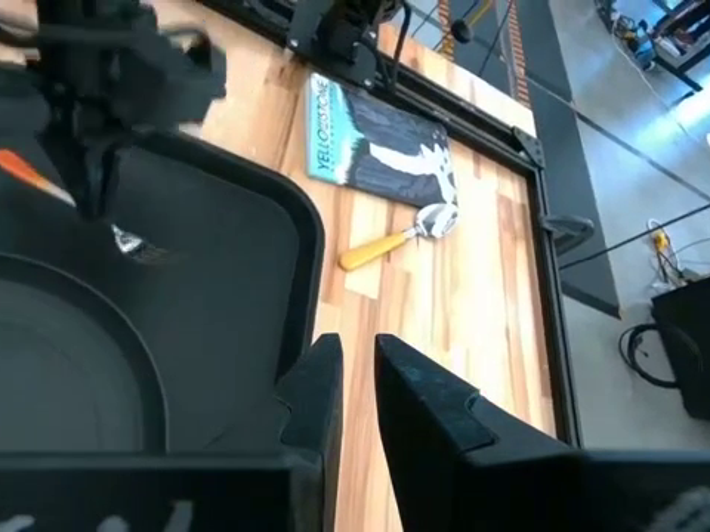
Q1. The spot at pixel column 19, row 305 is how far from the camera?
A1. It's roughly 326 millimetres from the lens.

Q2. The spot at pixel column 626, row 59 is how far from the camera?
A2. It's roughly 4079 millimetres from the lens.

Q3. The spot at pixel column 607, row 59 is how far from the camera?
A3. It's roughly 3856 millimetres from the lens.

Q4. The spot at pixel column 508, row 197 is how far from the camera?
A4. It's roughly 736 millimetres from the lens.

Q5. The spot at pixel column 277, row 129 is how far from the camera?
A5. It's roughly 549 millimetres from the lens.

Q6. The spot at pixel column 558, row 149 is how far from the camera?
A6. It's roughly 2779 millimetres from the lens.

